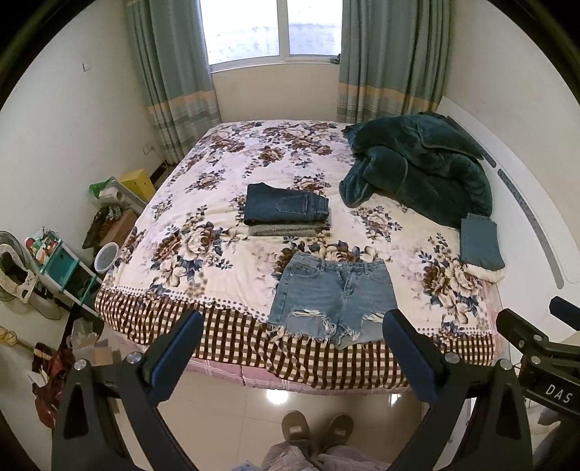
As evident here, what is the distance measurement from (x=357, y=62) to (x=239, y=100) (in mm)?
1131

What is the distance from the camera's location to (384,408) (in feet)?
2.79

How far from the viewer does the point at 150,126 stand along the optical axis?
183.7cm

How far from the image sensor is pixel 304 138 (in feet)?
4.68

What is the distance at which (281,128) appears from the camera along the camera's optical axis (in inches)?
60.89

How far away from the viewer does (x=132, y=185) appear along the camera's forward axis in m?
1.59

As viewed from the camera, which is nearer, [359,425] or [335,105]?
[359,425]

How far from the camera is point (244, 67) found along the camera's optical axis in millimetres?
1469

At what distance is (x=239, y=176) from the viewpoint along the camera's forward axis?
118.9 cm

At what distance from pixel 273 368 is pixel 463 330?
718 mm

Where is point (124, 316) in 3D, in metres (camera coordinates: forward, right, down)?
(0.684, -0.689, 0.293)

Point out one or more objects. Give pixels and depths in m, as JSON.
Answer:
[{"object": "cover", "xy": [286, 210], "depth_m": 0.871}]

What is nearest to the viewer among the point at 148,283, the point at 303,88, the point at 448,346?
the point at 448,346

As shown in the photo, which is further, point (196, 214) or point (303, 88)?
point (303, 88)

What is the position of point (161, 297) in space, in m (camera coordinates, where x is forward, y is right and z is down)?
(0.744, -0.512, 0.203)

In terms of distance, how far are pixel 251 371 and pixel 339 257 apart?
1.735 feet

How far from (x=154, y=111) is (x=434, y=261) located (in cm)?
268.8

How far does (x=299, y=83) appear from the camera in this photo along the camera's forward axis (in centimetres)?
155.5
